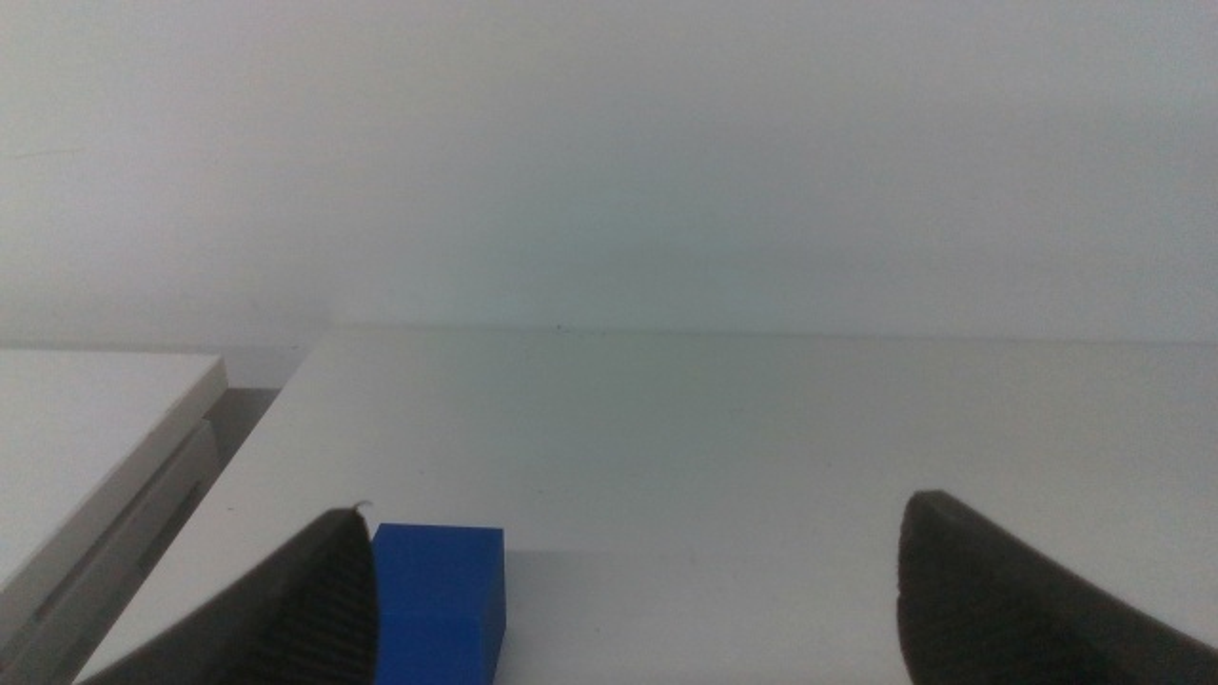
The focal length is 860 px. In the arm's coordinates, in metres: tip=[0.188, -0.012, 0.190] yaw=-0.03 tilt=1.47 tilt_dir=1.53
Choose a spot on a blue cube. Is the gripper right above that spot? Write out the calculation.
Blue cube: at (442, 598)
Going straight down, the gripper lands: below the picture
Gap right in the picture ≈ -0.055 m
Gap up in the picture ≈ 0.144 m
Picture right, in the arm's axes = (cos(yaw), sin(yaw)) = (cos(-0.03), sin(-0.03)) = (1.000, -0.030)
Picture up, in the arm's axes = (-sin(yaw), cos(yaw)) = (0.030, 1.000)
Move = gap right × picture right + gap up × picture up = -0.055 × (1.000, -0.030) + 0.144 × (0.030, 1.000) = (-0.051, 0.146) m
Target = tip + move = (0.188, -0.012) + (-0.051, 0.146) = (0.137, 0.134) m
Length of the move = √((-0.051)² + 0.146²) = 0.155 m
Lined up (within 0.02 m)? 0.155 ≥ 0.02, so no
